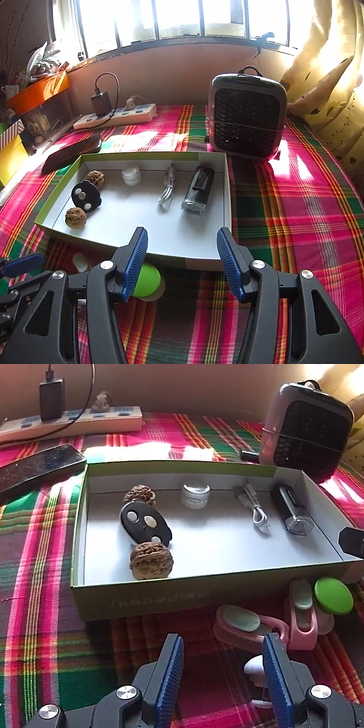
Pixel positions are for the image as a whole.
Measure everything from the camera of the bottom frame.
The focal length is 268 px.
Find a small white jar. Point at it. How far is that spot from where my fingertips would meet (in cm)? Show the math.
Where the fingertips would meet: at (221, 642), depth ≈ 13.1 cm
Small white jar: at (196, 495), depth ≈ 23.6 cm
Ahead = object depth − fingertip depth = 23.6 − 13.1 = 10.5 cm
Right of the fingertips ≈ -2.3 cm
Down from the fingertips ≈ -10.6 cm
Distance = √(ahead² + right² + down²) = √(10.5² + (-2.3)² + (-10.6)²) = 15.1 cm
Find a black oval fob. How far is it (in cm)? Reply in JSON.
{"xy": [145, 524], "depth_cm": 18.8}
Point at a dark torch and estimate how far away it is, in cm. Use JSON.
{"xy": [292, 511], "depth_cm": 25.1}
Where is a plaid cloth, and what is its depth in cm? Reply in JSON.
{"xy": [5, 647], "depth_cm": 12.3}
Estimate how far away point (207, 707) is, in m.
0.136
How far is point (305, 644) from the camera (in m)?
0.160
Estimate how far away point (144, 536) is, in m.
0.185
